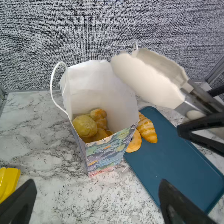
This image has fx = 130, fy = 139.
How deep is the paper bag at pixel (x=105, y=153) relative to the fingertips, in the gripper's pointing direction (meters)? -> Approximately 0.159 meters.
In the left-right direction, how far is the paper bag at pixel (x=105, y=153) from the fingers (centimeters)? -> Best guess: 2.4 centimeters to the right.
